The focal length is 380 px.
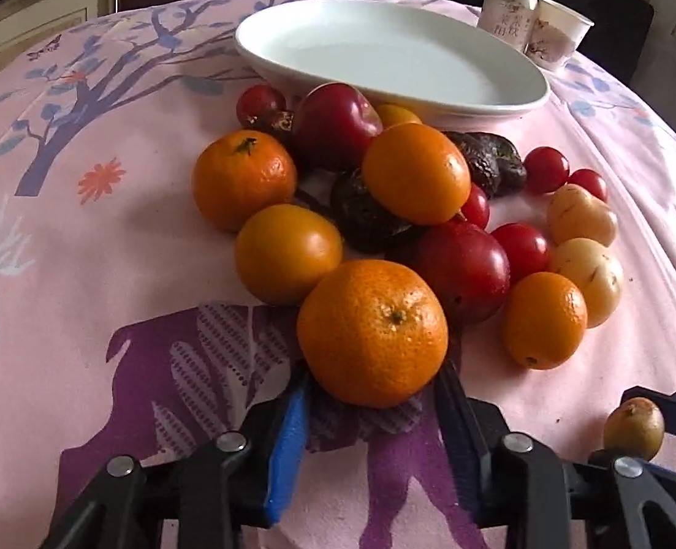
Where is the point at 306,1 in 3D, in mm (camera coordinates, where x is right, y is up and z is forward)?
(-39, 276, 309)

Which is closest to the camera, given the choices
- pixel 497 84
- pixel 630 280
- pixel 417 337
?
pixel 417 337

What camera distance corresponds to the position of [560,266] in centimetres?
14.2

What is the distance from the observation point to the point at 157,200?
0.570 ft

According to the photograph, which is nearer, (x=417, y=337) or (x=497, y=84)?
(x=417, y=337)

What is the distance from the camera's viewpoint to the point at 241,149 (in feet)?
0.464

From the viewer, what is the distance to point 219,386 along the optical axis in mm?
125

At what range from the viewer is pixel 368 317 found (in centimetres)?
10.1

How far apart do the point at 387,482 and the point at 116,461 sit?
83 millimetres

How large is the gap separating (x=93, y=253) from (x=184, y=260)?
51 millimetres

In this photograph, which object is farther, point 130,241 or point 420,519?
point 130,241

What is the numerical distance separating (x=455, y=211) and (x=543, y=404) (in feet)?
0.278

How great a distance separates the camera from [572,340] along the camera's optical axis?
4.69 inches

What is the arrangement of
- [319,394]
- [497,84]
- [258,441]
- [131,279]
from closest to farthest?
[258,441]
[319,394]
[131,279]
[497,84]

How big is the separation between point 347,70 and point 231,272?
20.5 cm

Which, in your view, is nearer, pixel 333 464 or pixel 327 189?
pixel 333 464

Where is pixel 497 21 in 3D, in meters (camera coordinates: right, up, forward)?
(0.173, 0.288, 0.328)

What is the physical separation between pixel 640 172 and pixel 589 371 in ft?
0.756

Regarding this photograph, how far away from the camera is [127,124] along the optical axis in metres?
0.214

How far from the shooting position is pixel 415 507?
10.4 centimetres

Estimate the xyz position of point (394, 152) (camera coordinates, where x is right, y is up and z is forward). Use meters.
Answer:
(0.019, 0.043, 0.127)

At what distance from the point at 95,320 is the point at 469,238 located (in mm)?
154

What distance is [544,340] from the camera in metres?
0.120
